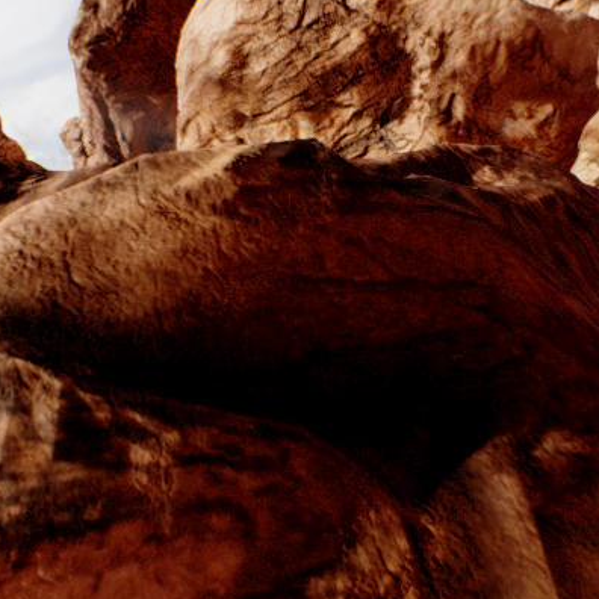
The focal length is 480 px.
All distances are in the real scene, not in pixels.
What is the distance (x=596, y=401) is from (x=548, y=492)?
144 centimetres

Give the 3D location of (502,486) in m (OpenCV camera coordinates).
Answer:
(1.85, 1.68, 4.23)

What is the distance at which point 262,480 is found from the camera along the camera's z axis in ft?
14.3

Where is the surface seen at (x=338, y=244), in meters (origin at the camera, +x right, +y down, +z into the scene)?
(0.40, -0.56, 4.83)

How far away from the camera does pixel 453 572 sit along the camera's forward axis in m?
4.02

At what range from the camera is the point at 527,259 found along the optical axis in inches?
247

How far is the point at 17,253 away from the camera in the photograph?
4.91 m

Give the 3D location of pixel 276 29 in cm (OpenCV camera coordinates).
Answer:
(-128, -1603, 2896)

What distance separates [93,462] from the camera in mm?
4278

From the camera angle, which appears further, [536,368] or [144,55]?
[144,55]

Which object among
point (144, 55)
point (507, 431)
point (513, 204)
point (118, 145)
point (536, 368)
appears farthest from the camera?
point (118, 145)

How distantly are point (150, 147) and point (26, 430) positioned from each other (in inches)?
1966

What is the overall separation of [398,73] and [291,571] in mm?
29470

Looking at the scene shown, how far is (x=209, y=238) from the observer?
15.7 ft

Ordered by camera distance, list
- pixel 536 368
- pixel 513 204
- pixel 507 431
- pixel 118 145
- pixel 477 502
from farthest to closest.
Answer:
pixel 118 145 > pixel 513 204 > pixel 536 368 > pixel 507 431 > pixel 477 502

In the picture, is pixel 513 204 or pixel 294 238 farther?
pixel 513 204

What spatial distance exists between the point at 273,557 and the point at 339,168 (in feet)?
12.3

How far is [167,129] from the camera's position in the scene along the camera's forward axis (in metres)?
48.9

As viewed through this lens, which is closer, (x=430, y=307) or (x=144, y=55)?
(x=430, y=307)

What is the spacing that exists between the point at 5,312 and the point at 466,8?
100.0 feet

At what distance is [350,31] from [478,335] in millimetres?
28274

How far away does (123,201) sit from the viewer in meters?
5.02

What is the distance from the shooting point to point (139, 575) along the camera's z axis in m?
3.90
